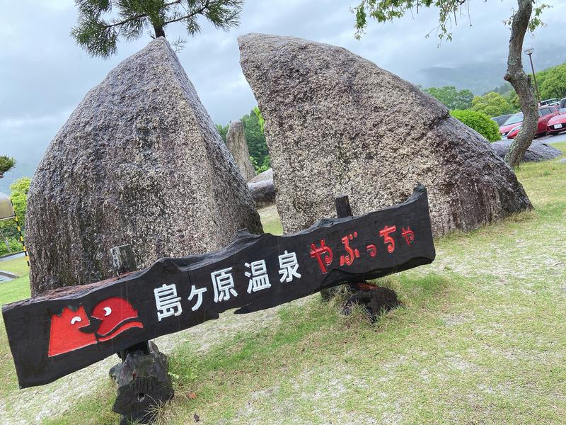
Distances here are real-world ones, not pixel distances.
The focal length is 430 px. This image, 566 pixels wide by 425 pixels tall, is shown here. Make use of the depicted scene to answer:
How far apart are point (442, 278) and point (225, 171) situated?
2.79m

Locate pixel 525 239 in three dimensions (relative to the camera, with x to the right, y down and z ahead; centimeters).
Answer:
(253, 28, 449)

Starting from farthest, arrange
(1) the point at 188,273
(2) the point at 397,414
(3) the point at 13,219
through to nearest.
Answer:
(3) the point at 13,219, (1) the point at 188,273, (2) the point at 397,414

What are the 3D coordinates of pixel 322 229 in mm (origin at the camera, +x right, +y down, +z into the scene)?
(277, 117, 3035)

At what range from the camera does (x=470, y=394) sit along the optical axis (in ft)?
7.52

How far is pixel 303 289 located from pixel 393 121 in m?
2.94

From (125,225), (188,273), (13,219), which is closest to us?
(188,273)

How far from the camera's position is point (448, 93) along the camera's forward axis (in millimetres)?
60000

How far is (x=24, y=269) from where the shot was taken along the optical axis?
13398mm

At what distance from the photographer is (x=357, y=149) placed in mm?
5207

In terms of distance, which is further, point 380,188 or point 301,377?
point 380,188

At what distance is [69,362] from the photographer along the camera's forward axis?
244cm

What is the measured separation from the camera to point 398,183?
509 cm

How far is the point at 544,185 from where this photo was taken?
680 centimetres

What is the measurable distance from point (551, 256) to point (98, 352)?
3852mm

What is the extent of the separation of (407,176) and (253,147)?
1399 inches

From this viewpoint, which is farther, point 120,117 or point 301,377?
point 120,117

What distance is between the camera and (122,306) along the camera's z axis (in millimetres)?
2551

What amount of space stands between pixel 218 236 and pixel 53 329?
233cm

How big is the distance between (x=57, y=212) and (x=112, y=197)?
62 cm

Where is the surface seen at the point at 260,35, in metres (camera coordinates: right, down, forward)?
(-0.33, -2.61, 6.33)

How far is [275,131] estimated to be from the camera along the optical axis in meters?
5.52
